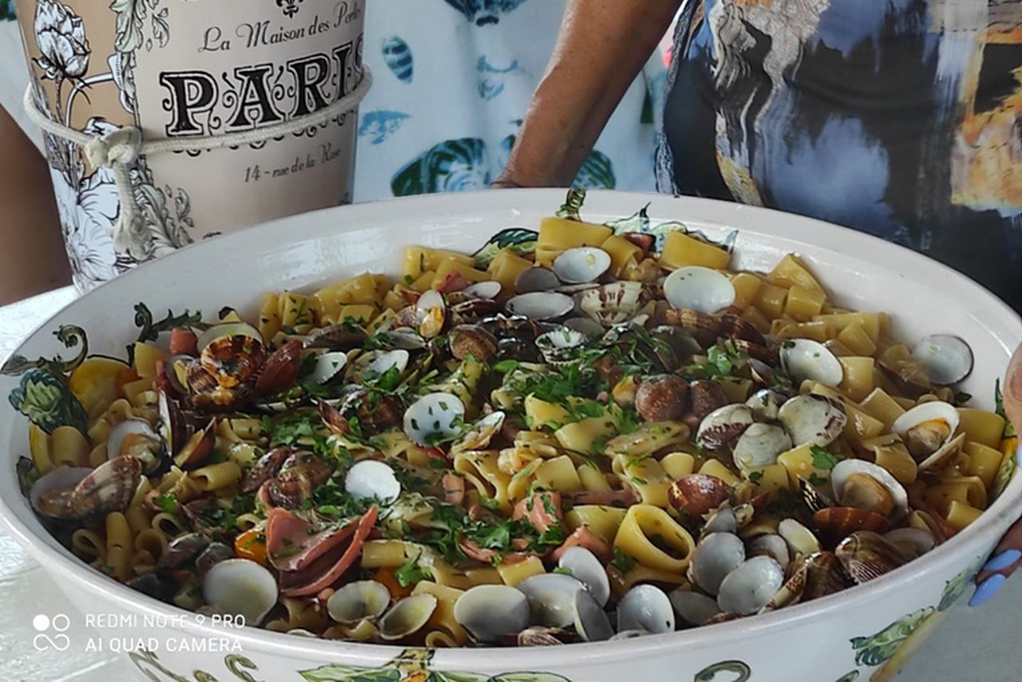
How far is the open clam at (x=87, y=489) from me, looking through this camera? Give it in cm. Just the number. 81.7
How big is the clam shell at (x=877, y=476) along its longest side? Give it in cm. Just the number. 3.7
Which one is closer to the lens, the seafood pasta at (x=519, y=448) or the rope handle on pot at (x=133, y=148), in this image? seafood pasta
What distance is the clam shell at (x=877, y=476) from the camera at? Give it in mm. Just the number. 804
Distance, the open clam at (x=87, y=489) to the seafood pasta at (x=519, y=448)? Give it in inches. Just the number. 8.0
